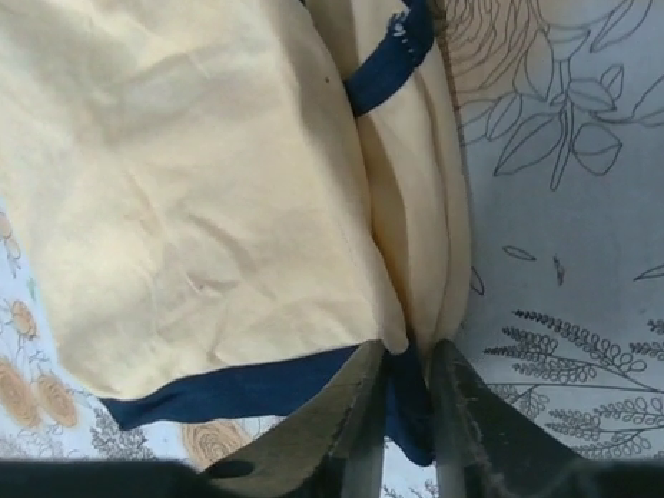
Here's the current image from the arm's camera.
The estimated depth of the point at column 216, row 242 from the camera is 17.2 centimeters.
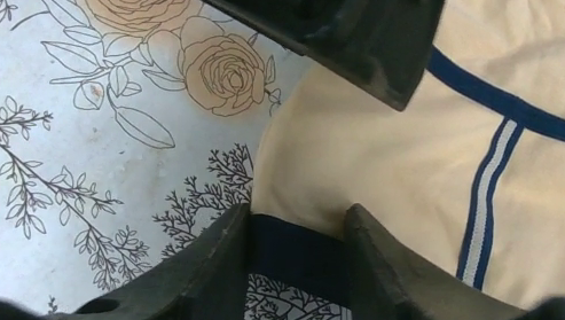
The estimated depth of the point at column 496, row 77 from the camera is 17.3 centimeters.
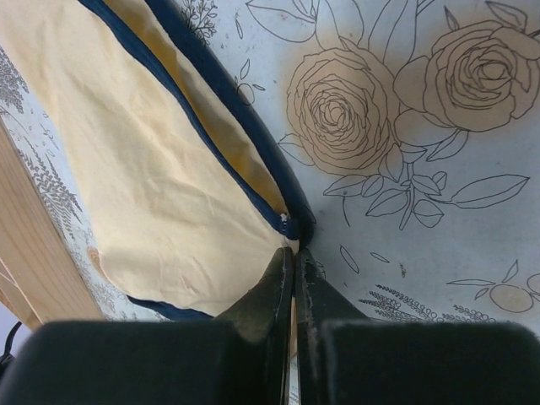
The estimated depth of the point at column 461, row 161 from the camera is 9.6 centimeters.
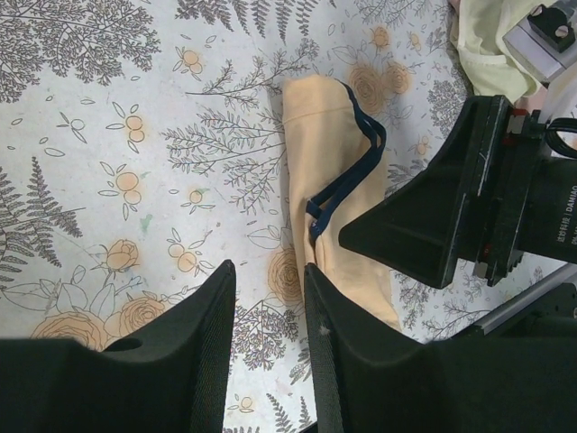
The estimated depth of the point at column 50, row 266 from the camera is 20.4 centimeters.
